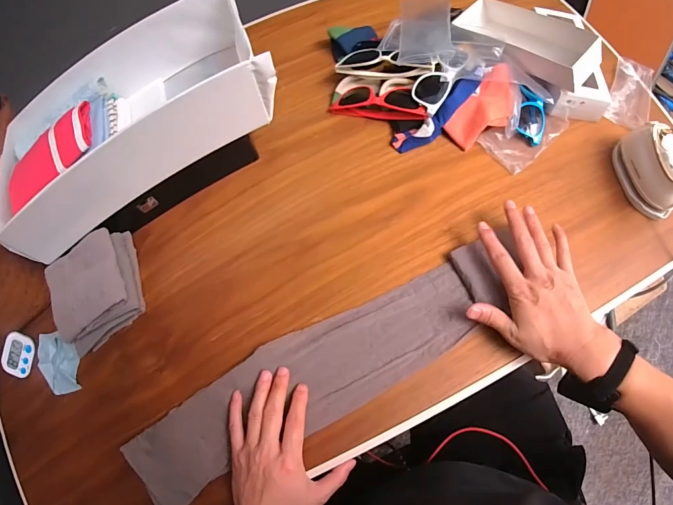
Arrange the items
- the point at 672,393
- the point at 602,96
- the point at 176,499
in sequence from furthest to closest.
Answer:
the point at 602,96, the point at 176,499, the point at 672,393

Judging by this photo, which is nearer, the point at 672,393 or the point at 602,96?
the point at 672,393

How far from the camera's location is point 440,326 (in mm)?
453

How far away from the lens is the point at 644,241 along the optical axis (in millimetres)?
450

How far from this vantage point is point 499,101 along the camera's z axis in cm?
50.3

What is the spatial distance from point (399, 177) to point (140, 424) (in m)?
0.460

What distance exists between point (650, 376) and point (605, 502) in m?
0.938

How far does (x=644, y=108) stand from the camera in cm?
52.4

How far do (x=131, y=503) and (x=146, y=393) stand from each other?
5.99 inches

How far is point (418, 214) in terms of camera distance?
507 millimetres

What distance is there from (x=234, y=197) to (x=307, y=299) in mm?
178

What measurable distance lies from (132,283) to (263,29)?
1.598 feet

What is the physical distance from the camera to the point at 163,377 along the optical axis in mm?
469

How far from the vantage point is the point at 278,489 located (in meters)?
0.373

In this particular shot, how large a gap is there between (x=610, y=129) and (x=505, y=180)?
221 mm

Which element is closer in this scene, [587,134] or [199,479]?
[199,479]

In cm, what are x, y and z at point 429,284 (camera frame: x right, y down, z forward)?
(10.9, 3.8, 47.0)

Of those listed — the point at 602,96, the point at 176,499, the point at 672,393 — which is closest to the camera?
the point at 672,393

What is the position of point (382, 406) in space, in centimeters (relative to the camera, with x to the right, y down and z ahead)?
(4.7, 17.1, 42.8)

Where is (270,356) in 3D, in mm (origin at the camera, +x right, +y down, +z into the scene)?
(-80, 117, 463)

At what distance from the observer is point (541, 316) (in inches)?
15.03

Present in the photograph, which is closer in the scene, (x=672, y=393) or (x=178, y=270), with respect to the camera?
(x=672, y=393)

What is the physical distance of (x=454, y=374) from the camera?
1.413 feet
